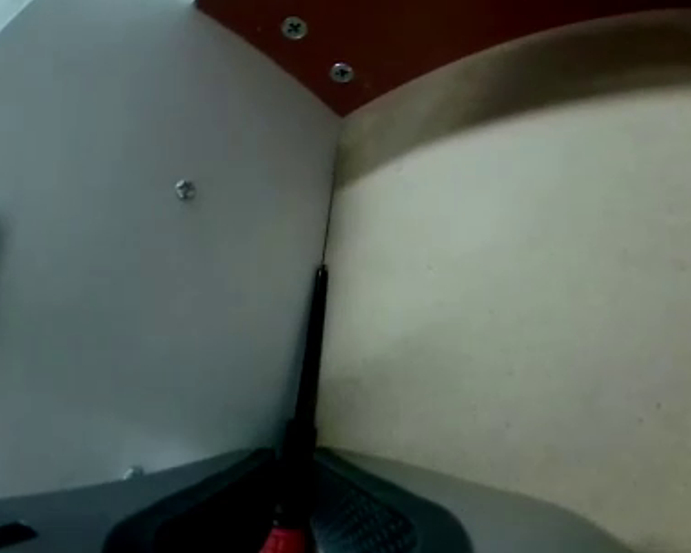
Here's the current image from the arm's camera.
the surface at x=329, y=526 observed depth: 3 in
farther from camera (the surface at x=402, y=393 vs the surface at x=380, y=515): the surface at x=402, y=393
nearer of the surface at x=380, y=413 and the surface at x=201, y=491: the surface at x=201, y=491
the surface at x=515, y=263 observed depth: 3 in
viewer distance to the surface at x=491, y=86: 4 in
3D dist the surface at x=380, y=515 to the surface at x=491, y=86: 6 in
